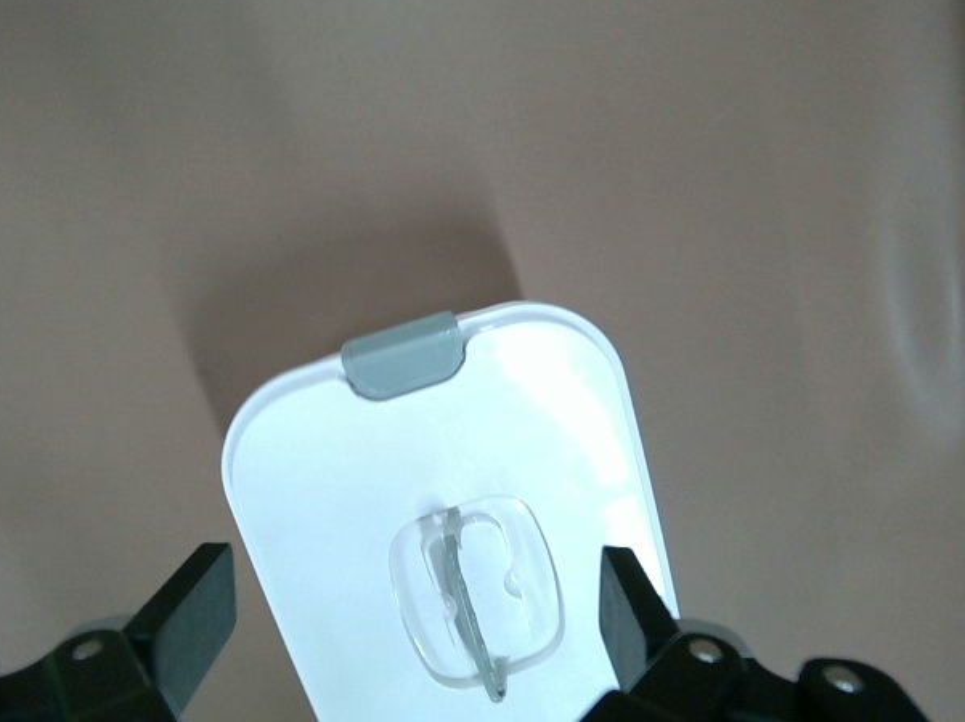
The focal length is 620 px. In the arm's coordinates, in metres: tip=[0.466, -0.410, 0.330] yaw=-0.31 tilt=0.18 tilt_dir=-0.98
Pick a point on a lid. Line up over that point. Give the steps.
Lid: pixel (431, 482)
Where the gripper would land: (390, 396)
Gap right in the image: about 0.021 m
Gap up in the image: about -0.054 m
Image right, in the arm's axes = (cos(yaw), sin(yaw)) = (cos(-0.31), sin(-0.31)) = (0.952, -0.305)
Image up, in the arm's axes = (-sin(yaw), cos(yaw)) = (0.305, 0.952)
Move = gap right * image right + gap up * image up = 0.021 * (0.952, -0.305) + (-0.054) * (0.305, 0.952) = (0.004, -0.058) m
Goal = tip + move = (0.466, -0.410) + (0.004, -0.058) = (0.470, -0.468) m
Length of the move = sqrt(0.004^2 + (-0.058)^2) = 0.058 m
Lined up already (within 0.02 m)? 0.058 >= 0.02, so no
